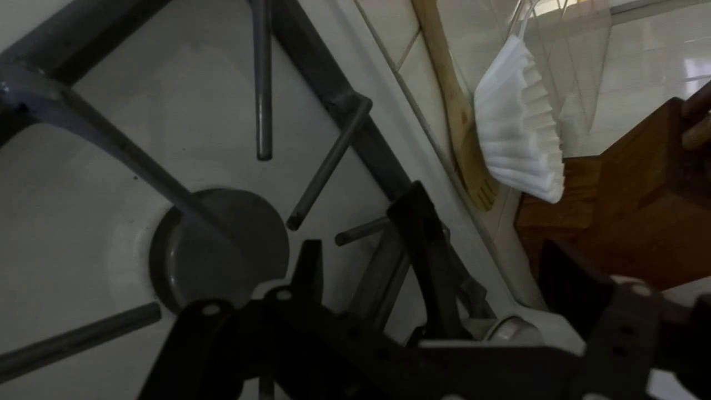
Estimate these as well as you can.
Prompt: hey which is further back, the black handle near (425, 255) or the wooden block near (640, 205)
Reply in plain English.
Response: Looking at the black handle near (425, 255) and the wooden block near (640, 205), the one further back is the wooden block.

Prompt: Relative to the surface at (201, 221), how far back does the surface at (209, 106) sit? [cm] Reply in plain English.
Response: The range offset of the surface at (209, 106) beyond the surface at (201, 221) is 3.9 centimetres.

Prompt: Please tell me the depth of the surface at (533, 31) as seen from the camera. [cm] Reply in plain English.
Response: The image puts the surface at (533, 31) at a depth of 51.1 centimetres.

Prompt: Estimate the true distance between the wooden block near (640, 205) and the surface at (662, 377). [cm] Reply in plain English.
Response: Taking depth into account, the wooden block near (640, 205) and the surface at (662, 377) are 23.6 centimetres apart.

Prompt: Now find how far the black handle near (425, 255) is from the surface at (209, 106). [cm] Reply in plain English.
Response: In the real scene, the surface at (209, 106) and the black handle near (425, 255) are separated by 12.8 centimetres, point to point.

